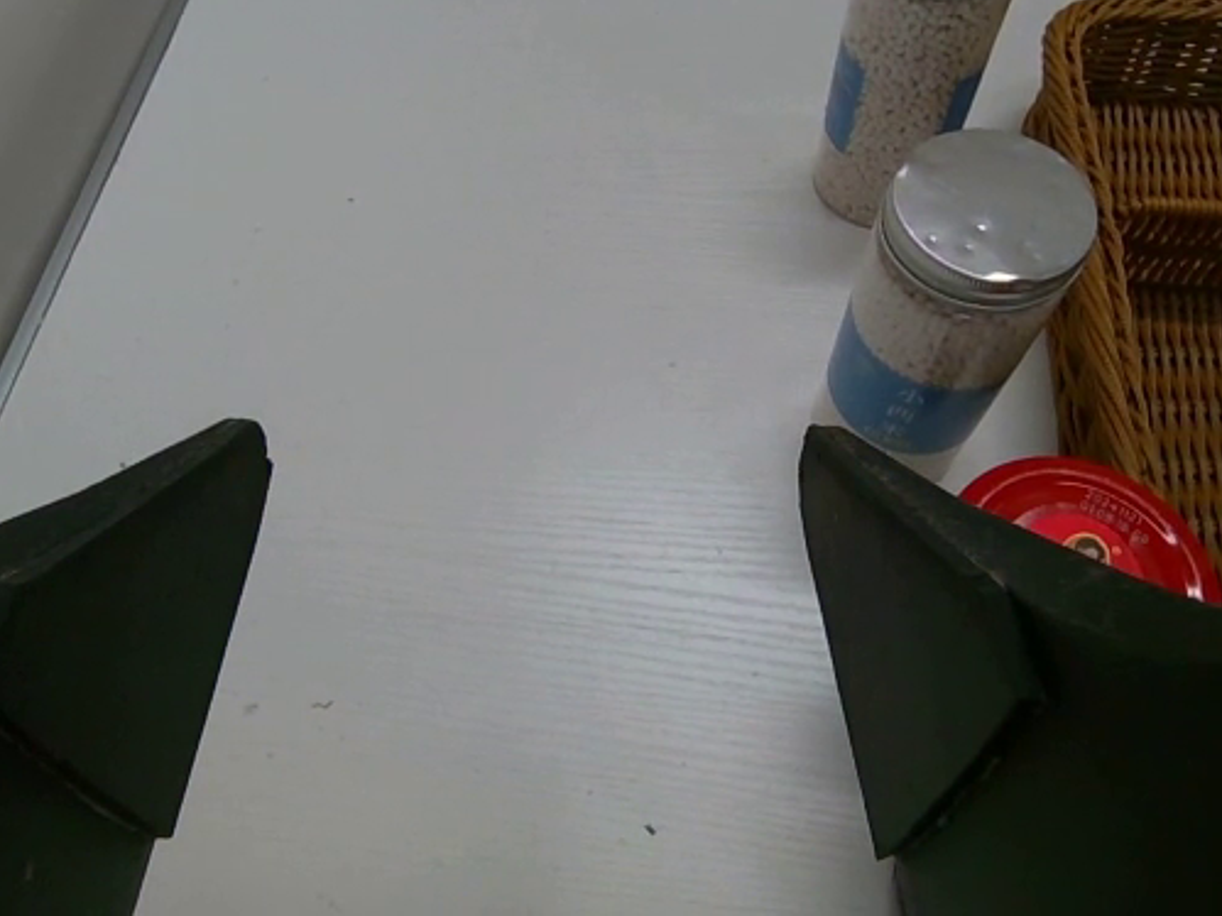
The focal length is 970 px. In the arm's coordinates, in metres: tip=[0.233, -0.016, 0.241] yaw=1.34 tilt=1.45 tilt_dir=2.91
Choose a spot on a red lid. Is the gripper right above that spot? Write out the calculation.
Red lid: at (1083, 505)
Going straight down, the gripper lands at: (580, 732)
Gap right in the picture ≈ 0.131 m
Gap up in the picture ≈ 0.027 m
Picture right, in the arm's axes = (cos(yaw), sin(yaw)) = (cos(1.34), sin(1.34)) = (0.229, 0.973)
Picture up, in the arm's axes = (-sin(yaw), cos(yaw)) = (-0.973, 0.229)
Move = gap right * picture right + gap up * picture up = 0.131 * (0.229, 0.973) + 0.027 * (-0.973, 0.229) = (0.004, 0.134) m
Goal = tip + move = (0.233, -0.016) + (0.004, 0.134) = (0.237, 0.118) m
Distance to move = sqrt(0.004^2 + 0.134^2) = 0.134 m
Lined up (within 0.02 m)? 0.134 >= 0.02, so no
